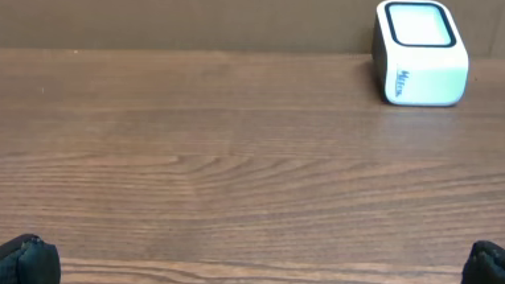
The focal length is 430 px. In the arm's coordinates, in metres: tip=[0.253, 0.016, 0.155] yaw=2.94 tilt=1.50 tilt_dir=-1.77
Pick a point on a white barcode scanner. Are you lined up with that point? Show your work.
White barcode scanner: at (419, 54)
Spot straight below the gripper: below the image
Error right in the image ≈ 0.183 m
Error up in the image ≈ 0.373 m
Image right, in the arm's axes = (cos(yaw), sin(yaw)) = (cos(2.94), sin(2.94)) = (-0.980, 0.200)
Image up, in the arm's axes = (-sin(yaw), cos(yaw)) = (-0.200, -0.980)
Move = error right × image right + error up × image up = 0.183 × (-0.980, 0.200) + 0.373 × (-0.200, -0.980) = (-0.254, -0.329) m
Target = tip + move = (0.253, 0.016) + (-0.254, -0.329) = (-0.001, -0.313) m
Length of the move = √((-0.254)² + (-0.329)²) = 0.416 m
Lined up (within 0.02 m)? 0.416 ≥ 0.02, so no
